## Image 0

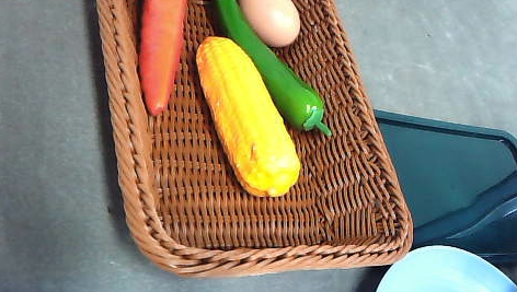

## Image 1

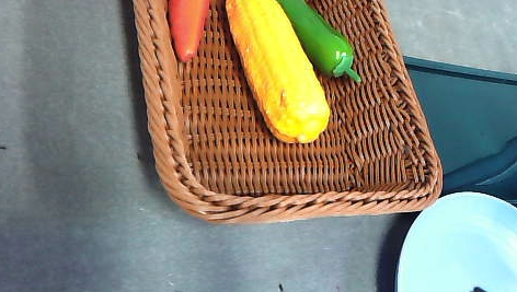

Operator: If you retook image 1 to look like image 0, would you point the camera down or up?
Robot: up
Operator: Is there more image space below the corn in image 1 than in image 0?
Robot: yes
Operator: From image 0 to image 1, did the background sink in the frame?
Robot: no
